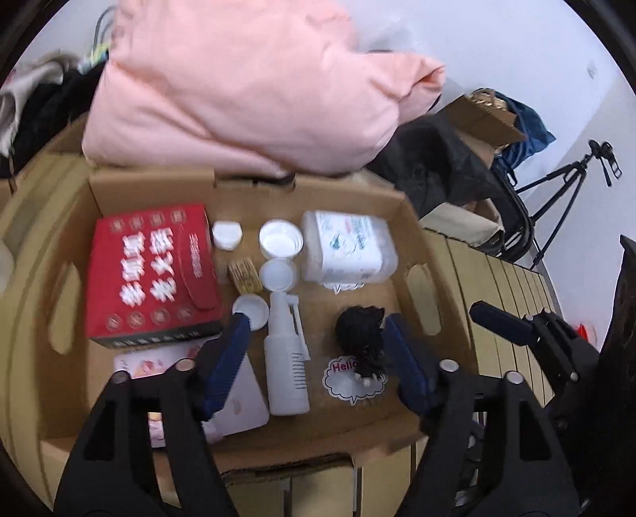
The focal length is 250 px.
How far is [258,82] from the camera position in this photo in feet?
0.56

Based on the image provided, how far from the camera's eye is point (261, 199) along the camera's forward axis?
20.7cm

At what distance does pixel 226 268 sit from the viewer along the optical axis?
0.20m

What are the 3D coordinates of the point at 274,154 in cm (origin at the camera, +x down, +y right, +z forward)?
(-10.0, -4.1, 23.3)

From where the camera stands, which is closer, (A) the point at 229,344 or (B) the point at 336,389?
(A) the point at 229,344

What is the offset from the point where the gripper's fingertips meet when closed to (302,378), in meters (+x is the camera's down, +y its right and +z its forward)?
(0.052, -0.009, 0.023)

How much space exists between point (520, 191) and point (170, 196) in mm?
1176

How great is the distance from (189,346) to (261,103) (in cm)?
20.4

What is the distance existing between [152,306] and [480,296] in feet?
1.31

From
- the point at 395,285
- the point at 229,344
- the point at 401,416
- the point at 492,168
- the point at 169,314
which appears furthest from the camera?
the point at 492,168

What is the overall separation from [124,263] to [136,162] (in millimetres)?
130

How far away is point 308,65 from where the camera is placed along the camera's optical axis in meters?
0.17

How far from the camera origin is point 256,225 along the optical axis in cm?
23.0

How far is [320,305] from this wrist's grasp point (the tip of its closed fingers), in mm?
86

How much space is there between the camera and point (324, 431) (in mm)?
154

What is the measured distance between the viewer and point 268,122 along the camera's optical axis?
19.7cm

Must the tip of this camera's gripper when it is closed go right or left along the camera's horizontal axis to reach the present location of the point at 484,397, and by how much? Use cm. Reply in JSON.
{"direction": "right", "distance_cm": 5.9}

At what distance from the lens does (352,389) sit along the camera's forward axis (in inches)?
7.10

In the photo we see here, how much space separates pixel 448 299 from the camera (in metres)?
0.18

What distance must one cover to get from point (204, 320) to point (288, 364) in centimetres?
6.3

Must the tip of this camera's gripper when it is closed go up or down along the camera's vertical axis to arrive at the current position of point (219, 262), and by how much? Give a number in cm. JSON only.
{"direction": "up", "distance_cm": 2.6}

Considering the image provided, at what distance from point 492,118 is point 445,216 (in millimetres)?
225

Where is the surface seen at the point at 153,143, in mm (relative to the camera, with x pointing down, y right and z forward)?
(-108, -161, 186)

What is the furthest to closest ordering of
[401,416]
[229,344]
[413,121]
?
[413,121] > [401,416] > [229,344]

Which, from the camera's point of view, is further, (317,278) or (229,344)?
(317,278)

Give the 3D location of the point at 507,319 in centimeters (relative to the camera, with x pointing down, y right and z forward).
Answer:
(4.7, 13.5, 12.9)

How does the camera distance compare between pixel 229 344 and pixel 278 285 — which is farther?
pixel 278 285
